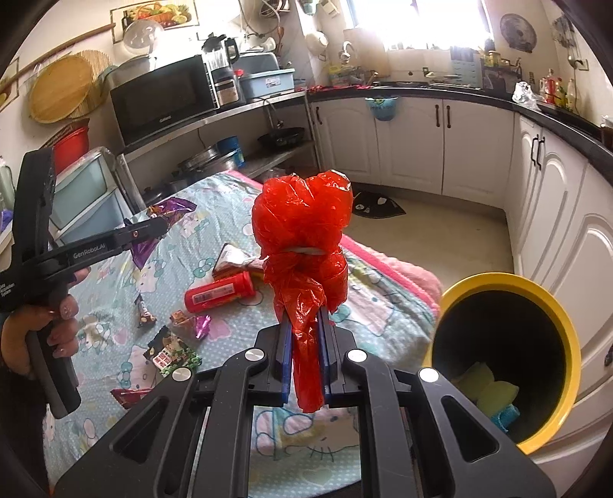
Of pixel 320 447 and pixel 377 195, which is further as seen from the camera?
pixel 377 195

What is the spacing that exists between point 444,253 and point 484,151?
2.028 feet

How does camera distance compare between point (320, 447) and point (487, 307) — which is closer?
point (320, 447)

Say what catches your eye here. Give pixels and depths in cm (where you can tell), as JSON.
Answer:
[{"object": "yellow-rimmed bin", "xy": [567, 326]}, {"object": "small purple foil scrap", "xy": [203, 326], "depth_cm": 23.1}, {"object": "red tube-shaped container", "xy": [220, 293], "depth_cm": 26.6}, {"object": "dark red wrapper", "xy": [128, 397]}, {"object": "crumpled red plastic bag", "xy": [303, 226], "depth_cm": 12.0}, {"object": "dark candy wrapper", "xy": [144, 310], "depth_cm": 27.6}]

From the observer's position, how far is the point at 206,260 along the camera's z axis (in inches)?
14.15

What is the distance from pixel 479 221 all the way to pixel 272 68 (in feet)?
5.395

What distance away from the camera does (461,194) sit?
1142 millimetres

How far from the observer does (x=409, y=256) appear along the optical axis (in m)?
1.053

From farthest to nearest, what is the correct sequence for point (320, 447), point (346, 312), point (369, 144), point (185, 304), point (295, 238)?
point (369, 144) → point (185, 304) → point (346, 312) → point (320, 447) → point (295, 238)

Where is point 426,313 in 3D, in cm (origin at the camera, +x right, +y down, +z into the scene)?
(12.5, 6.3, 21.3)

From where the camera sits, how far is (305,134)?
1.471 meters

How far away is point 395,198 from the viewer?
1447mm

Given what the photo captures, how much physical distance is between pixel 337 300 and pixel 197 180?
1.093 metres

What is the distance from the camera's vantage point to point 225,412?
0.049m

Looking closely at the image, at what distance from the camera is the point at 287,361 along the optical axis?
0.077 meters

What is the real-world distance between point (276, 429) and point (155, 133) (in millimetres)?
979

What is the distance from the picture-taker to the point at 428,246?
107.1 centimetres

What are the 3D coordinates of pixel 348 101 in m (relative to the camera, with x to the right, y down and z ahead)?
(0.264, -0.895, 1.180)
